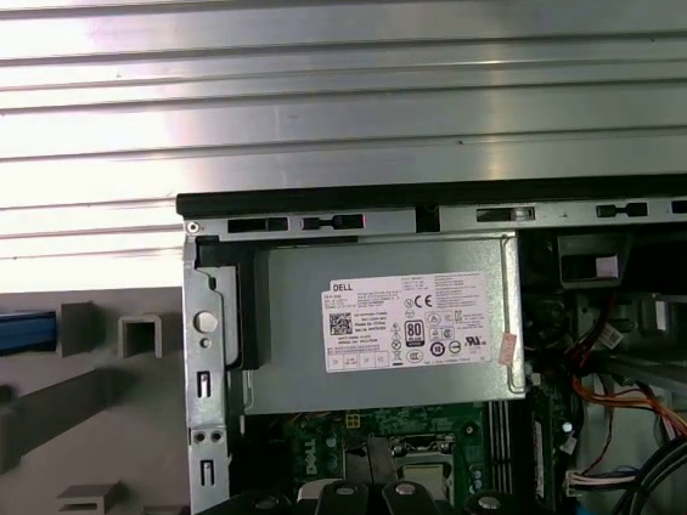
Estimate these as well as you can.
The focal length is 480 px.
How far apart, point to point, are the spot at x=162, y=313 and the spot at x=435, y=473 in inches? -> Approximately 9.2 inches.
Quick one: depth of the spot at x=21, y=171 in inches? -> Approximately 14.9 inches.
Locate the power supply box and estimate the distance from the camera (inches). -> x=387, y=335, 8.7 inches
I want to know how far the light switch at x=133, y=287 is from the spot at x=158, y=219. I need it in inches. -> Not in this picture.
